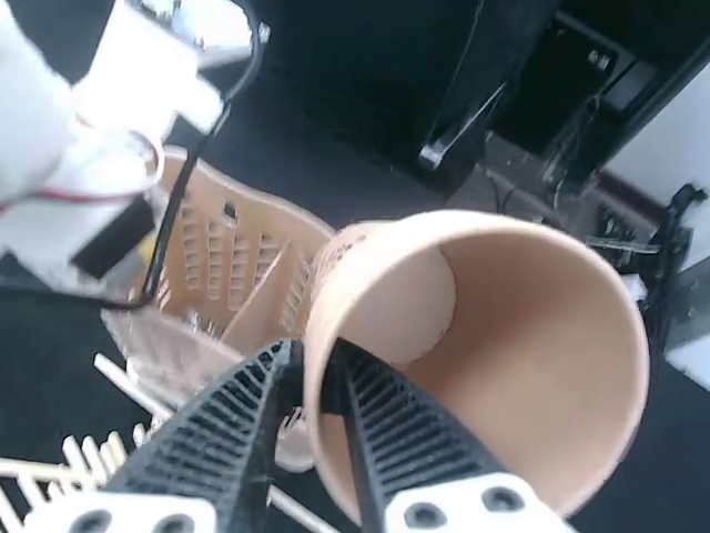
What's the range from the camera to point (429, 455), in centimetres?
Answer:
8.7
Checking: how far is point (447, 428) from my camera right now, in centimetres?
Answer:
9.2
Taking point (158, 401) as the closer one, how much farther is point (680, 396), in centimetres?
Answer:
10.7
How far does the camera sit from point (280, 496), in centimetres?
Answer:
31.5
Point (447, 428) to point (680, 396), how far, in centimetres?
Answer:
43.8
